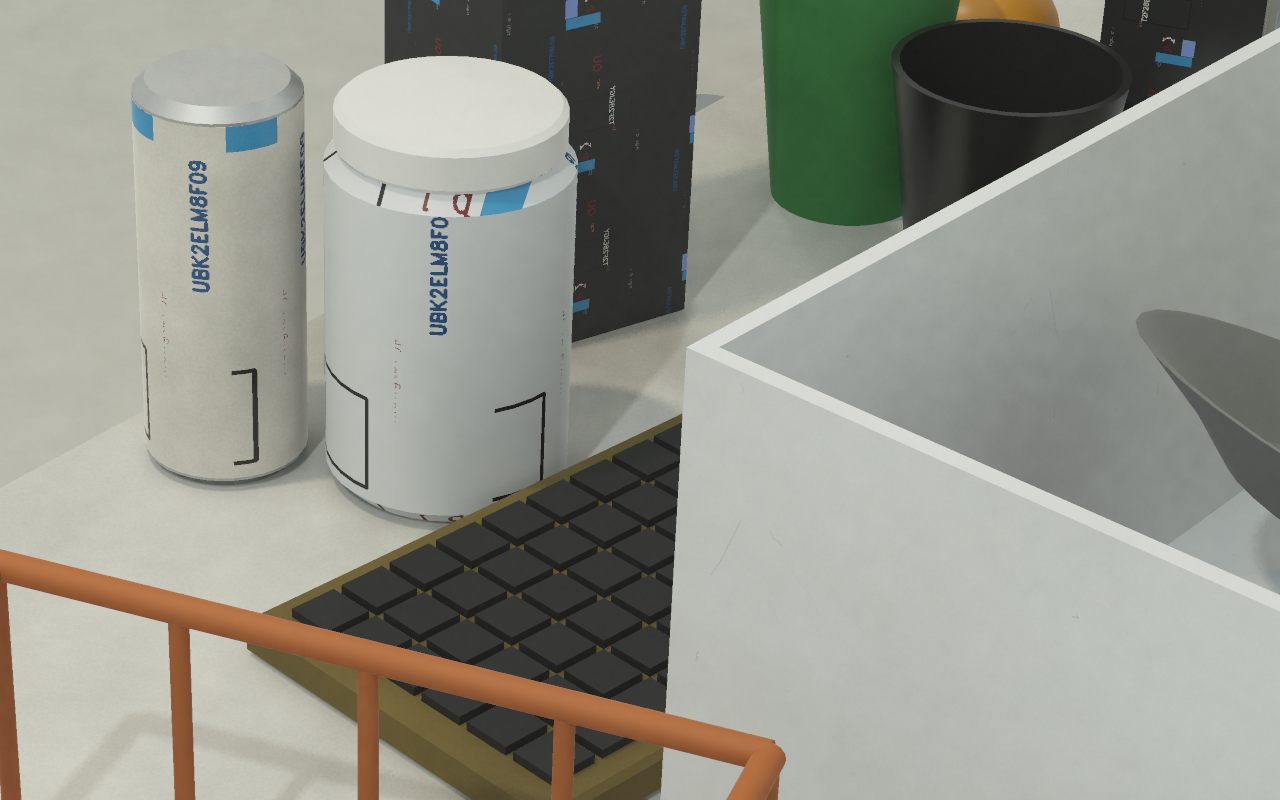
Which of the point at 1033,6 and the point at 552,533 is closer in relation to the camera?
the point at 552,533

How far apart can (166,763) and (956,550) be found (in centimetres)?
27.2

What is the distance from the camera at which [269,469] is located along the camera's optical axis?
101.8 cm

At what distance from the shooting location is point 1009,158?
109.6cm

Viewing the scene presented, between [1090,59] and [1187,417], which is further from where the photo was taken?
[1090,59]

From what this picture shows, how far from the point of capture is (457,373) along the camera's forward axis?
972 millimetres

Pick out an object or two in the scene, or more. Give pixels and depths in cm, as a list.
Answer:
- jar (447, 284): 95.7 cm

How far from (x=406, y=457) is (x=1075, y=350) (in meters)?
0.22

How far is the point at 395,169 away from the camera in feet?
3.10

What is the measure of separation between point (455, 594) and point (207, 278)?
13.0 cm

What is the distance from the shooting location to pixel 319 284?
2434 mm

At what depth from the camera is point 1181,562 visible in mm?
686

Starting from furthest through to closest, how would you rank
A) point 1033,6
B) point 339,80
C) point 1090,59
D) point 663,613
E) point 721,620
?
point 339,80 > point 1033,6 > point 1090,59 > point 663,613 > point 721,620

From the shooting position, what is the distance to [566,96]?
3.476 feet

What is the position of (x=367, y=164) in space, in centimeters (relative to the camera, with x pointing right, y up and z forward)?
(-8.2, 7.1, 95.0)

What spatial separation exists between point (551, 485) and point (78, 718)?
0.568ft

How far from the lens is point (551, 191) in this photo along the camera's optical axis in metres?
0.96

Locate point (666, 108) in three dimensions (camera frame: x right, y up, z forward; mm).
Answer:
(9, 101, 1088)
